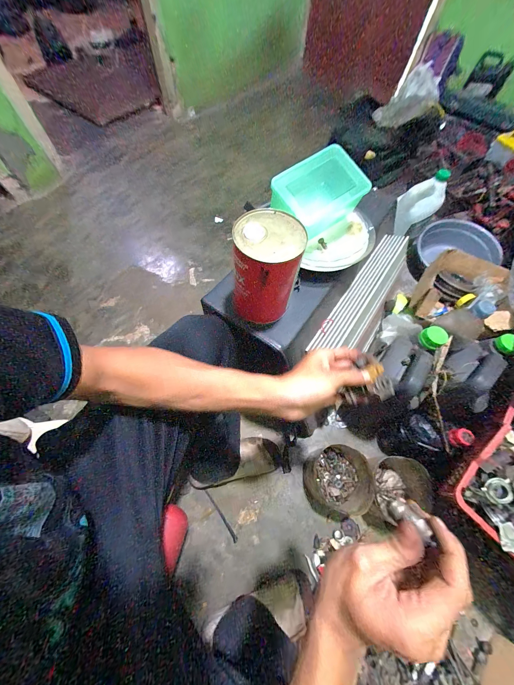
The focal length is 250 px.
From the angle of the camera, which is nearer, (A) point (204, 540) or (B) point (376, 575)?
(B) point (376, 575)

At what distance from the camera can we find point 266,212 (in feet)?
1.15

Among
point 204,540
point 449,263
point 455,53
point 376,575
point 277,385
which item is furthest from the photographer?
point 455,53

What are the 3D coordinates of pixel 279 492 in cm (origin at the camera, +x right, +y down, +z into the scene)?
(6.0, 40.3, 66.2)

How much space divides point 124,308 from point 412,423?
1.00m

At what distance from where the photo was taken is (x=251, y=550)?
2.009ft

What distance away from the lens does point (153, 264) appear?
1.01 m

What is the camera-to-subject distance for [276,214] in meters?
0.35

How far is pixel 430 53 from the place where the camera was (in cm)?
117.2

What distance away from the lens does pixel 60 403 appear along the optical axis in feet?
1.86

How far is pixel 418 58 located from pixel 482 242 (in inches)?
42.58

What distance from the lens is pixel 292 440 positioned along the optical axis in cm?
71.9

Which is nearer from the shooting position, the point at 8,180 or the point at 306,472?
the point at 306,472

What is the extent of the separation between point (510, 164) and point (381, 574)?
167.7cm

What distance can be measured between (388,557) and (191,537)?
0.57 m

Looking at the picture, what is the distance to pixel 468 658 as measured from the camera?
533 millimetres

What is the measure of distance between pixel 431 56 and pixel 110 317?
1897 mm

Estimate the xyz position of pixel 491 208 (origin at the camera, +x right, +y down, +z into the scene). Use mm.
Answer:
(1032, -591, 1086)

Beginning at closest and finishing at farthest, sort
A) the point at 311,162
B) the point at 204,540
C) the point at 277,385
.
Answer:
1. the point at 277,385
2. the point at 311,162
3. the point at 204,540

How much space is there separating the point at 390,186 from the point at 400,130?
0.846ft

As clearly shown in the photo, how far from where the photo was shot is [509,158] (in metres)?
1.10

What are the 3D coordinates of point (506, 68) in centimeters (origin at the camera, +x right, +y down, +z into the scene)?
(121.2, -133.1, 119.7)

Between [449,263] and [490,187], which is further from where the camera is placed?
[490,187]
